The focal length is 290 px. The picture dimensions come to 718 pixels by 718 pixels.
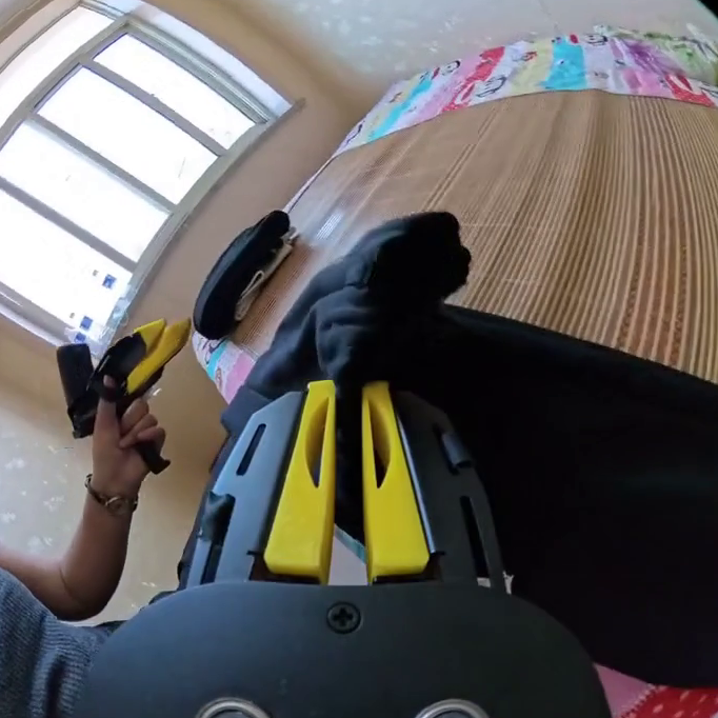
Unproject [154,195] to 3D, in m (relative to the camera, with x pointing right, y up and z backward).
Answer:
(-1.242, 1.055, -1.430)

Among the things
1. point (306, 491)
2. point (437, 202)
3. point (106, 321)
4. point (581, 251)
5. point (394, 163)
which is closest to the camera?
point (306, 491)

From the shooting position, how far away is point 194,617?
36 millimetres

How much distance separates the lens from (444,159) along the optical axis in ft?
2.121

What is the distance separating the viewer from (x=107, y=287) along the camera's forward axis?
55.35 inches

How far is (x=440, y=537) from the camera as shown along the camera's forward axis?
0.061 metres

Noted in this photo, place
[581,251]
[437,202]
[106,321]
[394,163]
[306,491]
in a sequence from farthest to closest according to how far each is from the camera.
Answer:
[106,321], [394,163], [437,202], [581,251], [306,491]

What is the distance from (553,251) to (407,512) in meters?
0.427

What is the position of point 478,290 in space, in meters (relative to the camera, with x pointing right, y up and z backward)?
(0.171, 0.101, -0.404)

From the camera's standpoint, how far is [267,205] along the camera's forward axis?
172.8cm

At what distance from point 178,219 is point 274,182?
65.0cm

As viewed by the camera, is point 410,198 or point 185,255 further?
point 185,255

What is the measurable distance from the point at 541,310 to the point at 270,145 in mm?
2035

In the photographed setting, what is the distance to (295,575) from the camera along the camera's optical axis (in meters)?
0.053

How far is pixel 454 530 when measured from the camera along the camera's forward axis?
0.062 metres

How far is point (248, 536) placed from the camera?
2.30 inches

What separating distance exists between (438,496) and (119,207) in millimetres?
2190

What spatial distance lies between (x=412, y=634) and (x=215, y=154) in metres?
2.304

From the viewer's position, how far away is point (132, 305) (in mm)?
1467

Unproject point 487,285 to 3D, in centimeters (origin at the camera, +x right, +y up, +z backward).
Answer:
(18.4, 10.7, -39.9)

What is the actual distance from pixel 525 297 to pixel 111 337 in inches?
80.78

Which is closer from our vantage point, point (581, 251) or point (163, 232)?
point (581, 251)
